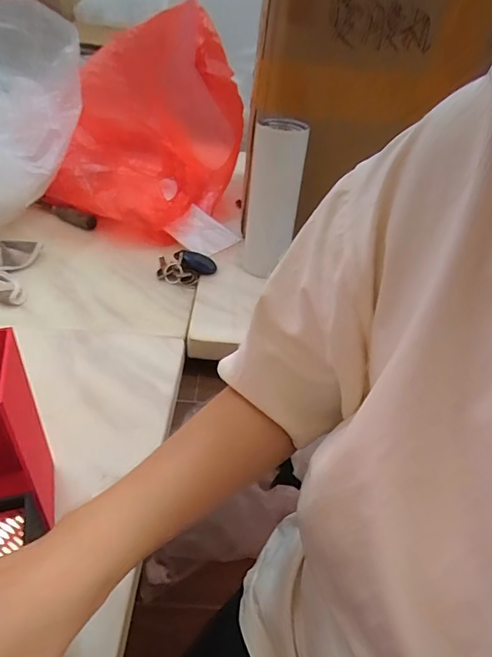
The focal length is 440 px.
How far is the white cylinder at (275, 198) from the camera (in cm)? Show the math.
Opposite edges: (284, 119), (261, 278)
Real span ≈ 23.0 cm
Apparent span = √((284 - 261)² + (278 - 119)²) = 161 px
Depth = focal length · real span / apparent span = 440 · 23.0 / 161 = 62.9 cm
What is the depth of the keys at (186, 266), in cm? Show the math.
Opposite edges: (159, 261), (216, 271)
Real span ≈ 8.7 cm
Apparent span = √((216 - 159)² + (271 - 261)²) = 58 px
Depth = focal length · real span / apparent span = 440 · 8.7 / 58 = 66.0 cm
